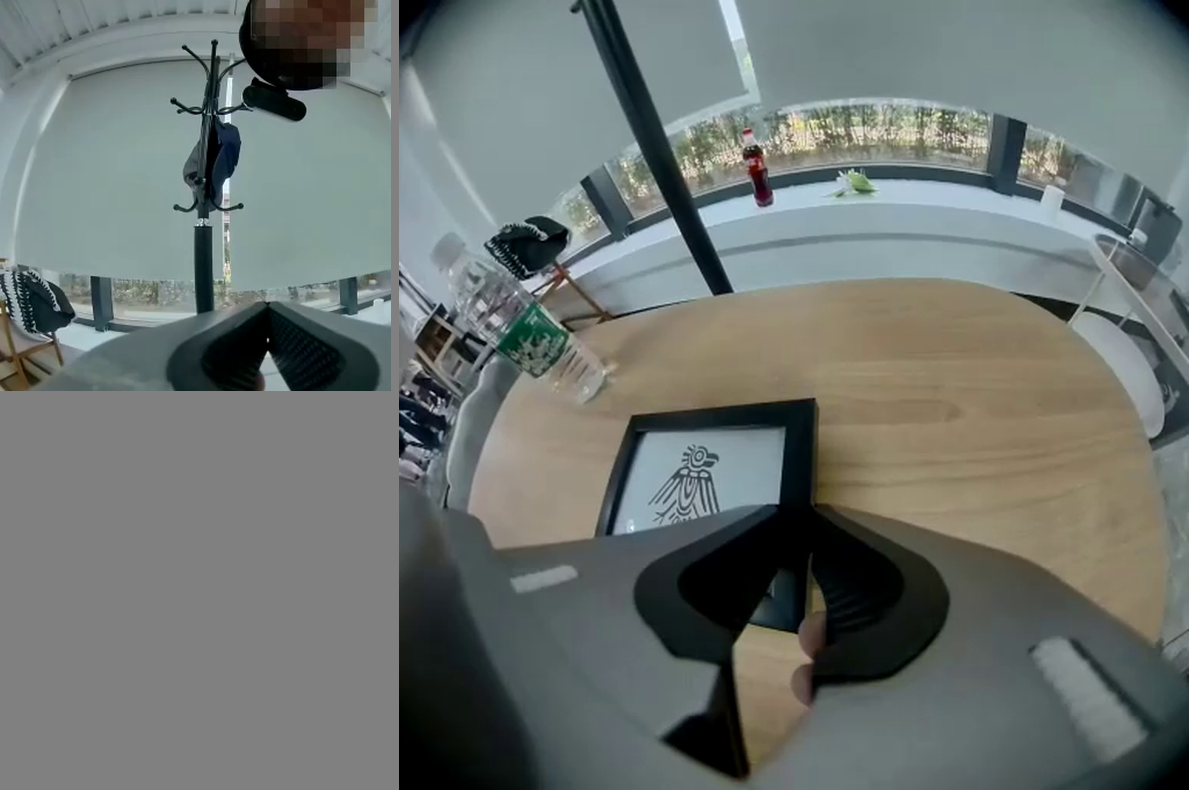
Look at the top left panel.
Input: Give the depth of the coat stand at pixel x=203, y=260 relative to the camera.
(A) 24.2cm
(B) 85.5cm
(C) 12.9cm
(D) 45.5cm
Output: D
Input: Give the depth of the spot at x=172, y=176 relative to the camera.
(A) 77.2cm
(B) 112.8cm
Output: B
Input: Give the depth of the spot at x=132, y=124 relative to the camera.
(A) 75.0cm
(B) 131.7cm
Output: B
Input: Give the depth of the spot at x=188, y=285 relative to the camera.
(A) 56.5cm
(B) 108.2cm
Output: B
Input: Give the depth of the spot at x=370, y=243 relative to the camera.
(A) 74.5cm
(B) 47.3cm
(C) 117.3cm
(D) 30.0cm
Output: A
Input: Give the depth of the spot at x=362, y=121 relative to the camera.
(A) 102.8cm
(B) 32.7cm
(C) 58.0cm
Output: A
